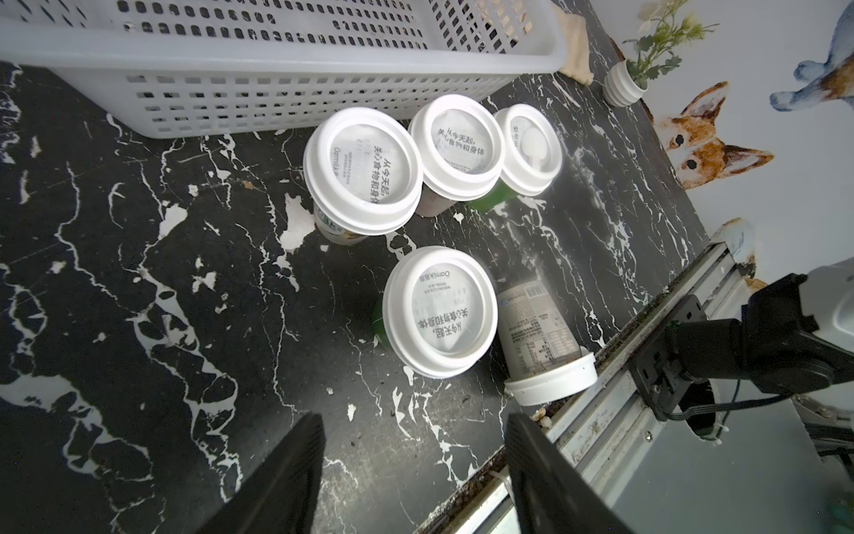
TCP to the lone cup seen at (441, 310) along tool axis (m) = 0.084
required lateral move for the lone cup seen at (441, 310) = right
